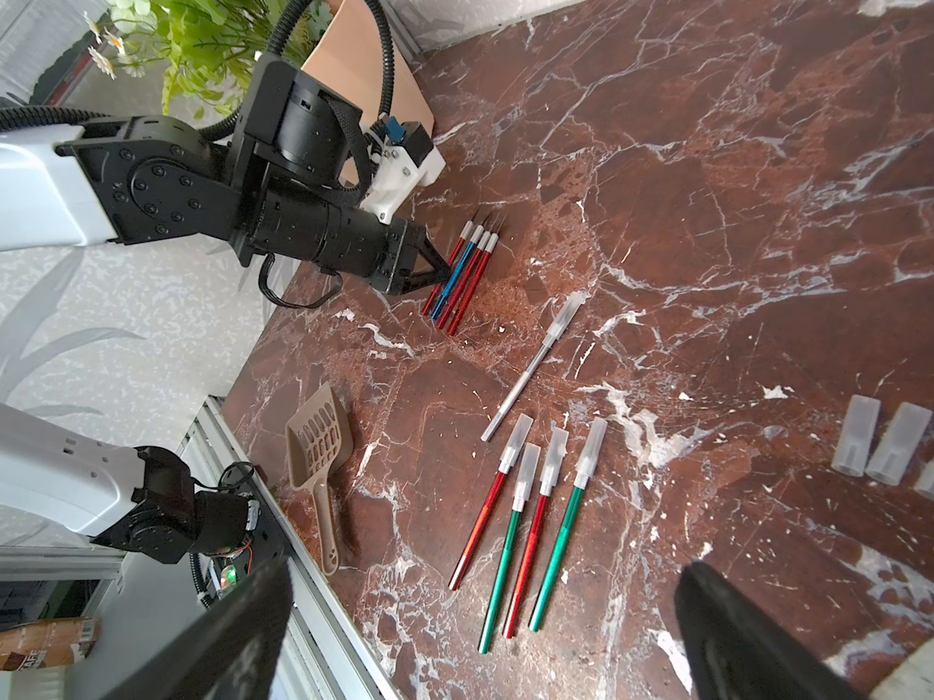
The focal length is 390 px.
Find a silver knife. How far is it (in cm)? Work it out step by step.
Pixel: (530, 370)
Edges: (483, 440), (581, 291)
Size in the image = √((581 − 483)² + (440 − 291)²) = 178 px
Actual size ≈ 14.8 cm
Distance = focal length × actual size / size in the image = 390 × 14.8 / 178 = 32.4 cm
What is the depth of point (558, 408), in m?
0.32
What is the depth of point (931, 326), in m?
0.21
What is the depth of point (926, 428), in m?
0.20
